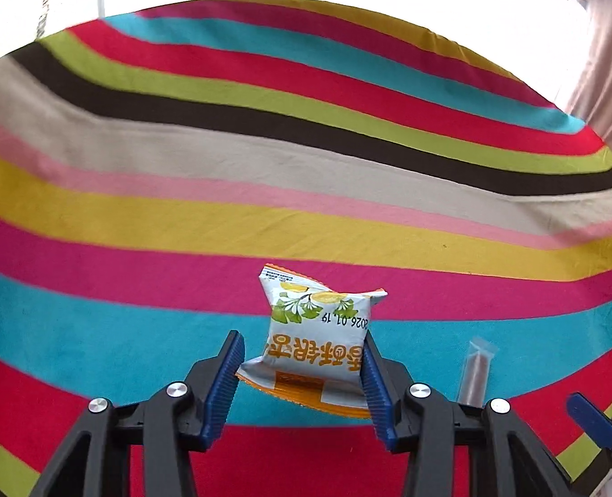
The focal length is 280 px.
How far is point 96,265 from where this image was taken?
156 mm

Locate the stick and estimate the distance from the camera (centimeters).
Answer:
[475,370], 13.9 centimeters

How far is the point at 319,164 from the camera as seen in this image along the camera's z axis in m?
0.249

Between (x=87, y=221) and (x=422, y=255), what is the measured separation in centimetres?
27.0

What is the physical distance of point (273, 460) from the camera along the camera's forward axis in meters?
0.109

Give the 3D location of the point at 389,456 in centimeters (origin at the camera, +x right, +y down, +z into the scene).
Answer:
(4.7, 11.3, 11.5)

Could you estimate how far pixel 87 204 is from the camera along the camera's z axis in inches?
6.86

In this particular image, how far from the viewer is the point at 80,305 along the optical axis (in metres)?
0.138

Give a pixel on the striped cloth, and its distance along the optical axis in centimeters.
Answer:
[165,222], 18.6 centimeters

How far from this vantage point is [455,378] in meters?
0.146

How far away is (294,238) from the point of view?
0.198 meters

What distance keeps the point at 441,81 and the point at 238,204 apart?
0.385m

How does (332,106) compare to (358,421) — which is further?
(332,106)

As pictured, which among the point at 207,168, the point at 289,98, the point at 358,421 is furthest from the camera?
the point at 289,98

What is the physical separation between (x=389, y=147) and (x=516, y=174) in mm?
208

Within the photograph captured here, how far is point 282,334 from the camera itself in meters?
0.102

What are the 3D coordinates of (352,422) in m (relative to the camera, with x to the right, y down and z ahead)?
(0.025, 0.093, 0.127)

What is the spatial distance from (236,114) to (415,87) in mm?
272

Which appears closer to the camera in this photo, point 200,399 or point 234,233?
point 200,399
